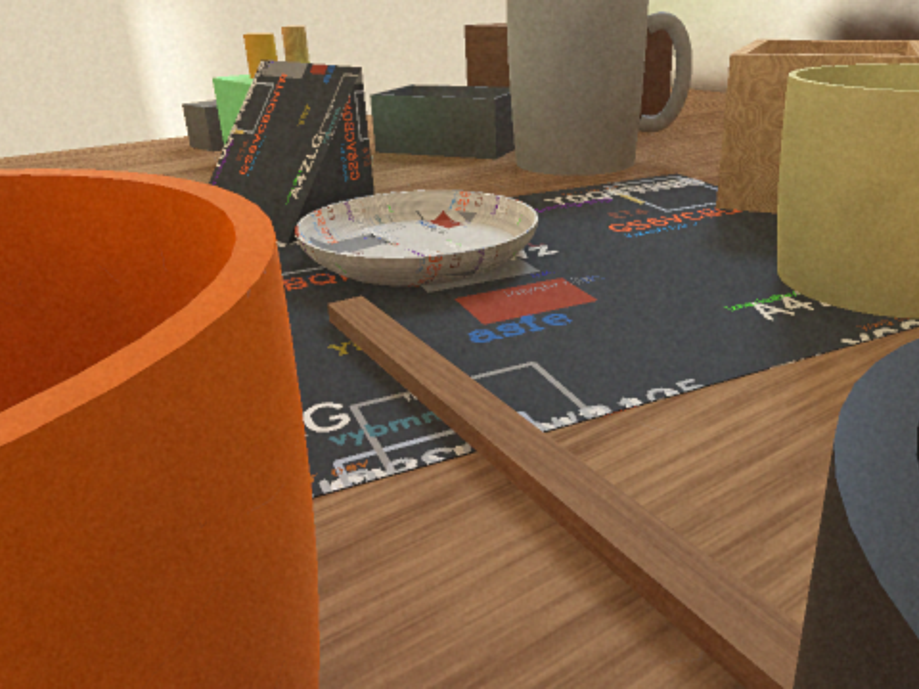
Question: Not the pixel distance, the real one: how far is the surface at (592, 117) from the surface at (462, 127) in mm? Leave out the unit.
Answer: 100

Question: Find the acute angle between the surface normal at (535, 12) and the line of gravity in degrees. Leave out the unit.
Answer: 89

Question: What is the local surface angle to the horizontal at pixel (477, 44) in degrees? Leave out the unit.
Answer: 90

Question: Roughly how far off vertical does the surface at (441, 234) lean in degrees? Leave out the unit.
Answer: 90

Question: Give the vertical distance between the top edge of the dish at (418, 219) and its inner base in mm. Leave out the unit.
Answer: 12

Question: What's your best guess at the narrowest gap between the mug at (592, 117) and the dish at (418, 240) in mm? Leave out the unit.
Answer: 110

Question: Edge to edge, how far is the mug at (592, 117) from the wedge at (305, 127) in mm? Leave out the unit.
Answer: 122

